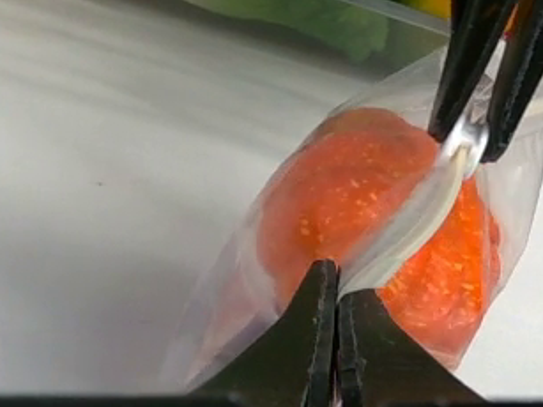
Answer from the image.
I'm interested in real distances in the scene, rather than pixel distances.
distance from pixel x=481, y=186 to pixel x=126, y=345 is roughly 19.5 centimetres
distance from pixel x=381, y=140 to pixel x=232, y=76 is roughly 22.6 centimetres
distance from pixel x=13, y=145 to pixel x=32, y=250 is roughly 5.9 centimetres
Pixel x=481, y=186 is at a depth of 20.1 centimetres.
